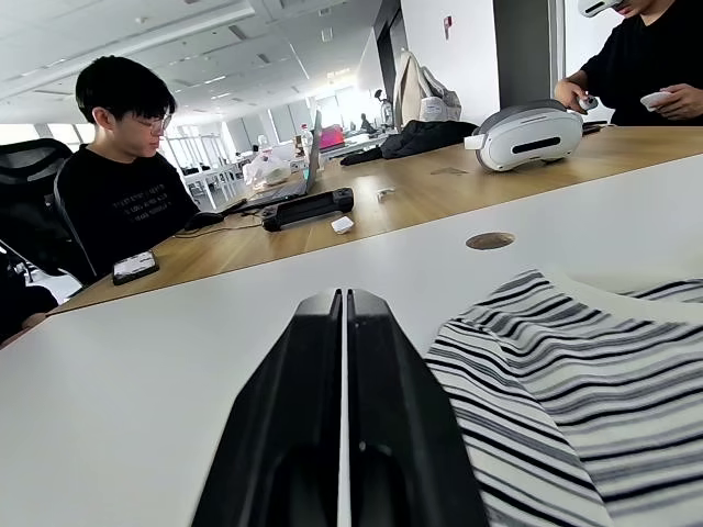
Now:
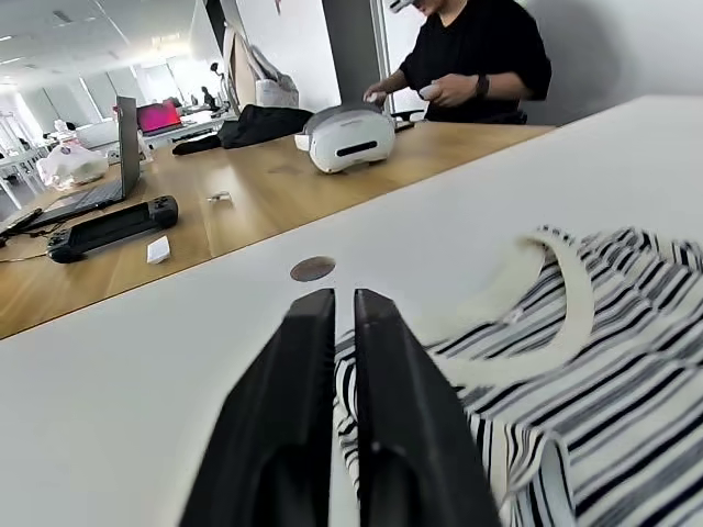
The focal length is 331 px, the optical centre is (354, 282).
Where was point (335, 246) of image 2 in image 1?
[514, 225]
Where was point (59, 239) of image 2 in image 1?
[270, 213]
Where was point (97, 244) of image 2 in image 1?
[292, 219]
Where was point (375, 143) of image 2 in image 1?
[558, 139]
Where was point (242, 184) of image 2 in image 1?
[405, 184]
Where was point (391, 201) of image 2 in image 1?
[579, 191]
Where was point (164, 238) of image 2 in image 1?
[345, 218]
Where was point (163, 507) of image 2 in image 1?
hidden
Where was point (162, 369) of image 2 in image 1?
hidden
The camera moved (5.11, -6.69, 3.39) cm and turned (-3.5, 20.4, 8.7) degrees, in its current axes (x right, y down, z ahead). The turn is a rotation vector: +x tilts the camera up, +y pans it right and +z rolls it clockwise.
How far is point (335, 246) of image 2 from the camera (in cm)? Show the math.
In image 1: (514, 225)
Lens distortion: small
With the camera's turn undone = (514, 225) rotated by (3.5, -20.4, -8.7) degrees = (376, 197)
Shift in y = 197 − 246 = -49 px
Pixels from centre = 197 − 282 = -85 px
Depth = (focal length × move down − pixels from centre × move ahead) ÷ shift = (331 × (-6.69) − (-85) × 3.39) ÷ (-49) = (-2214.39 − (-288.15)) ÷ (-49) = -1926.24 ÷ (-49) = 39.3 cm
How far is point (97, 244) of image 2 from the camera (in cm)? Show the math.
In image 1: (292, 219)
Lens distortion: small
With the camera's turn undone = (292, 219) rotated by (3.5, -20.4, -8.7) degrees = (141, 208)
Shift in x = 141 − 97 = 44 px
Pixels from centre = 141 − 354 = -213 px
Depth = (focal length × move right − pixels from centre × move ahead) ÷ shift = (331 × 5.11 − (-213) × 3.39) ÷ 44 = (1691.41 − (-722.07)) ÷ 44 = 2413.48 ÷ 44 = 54.9 cm
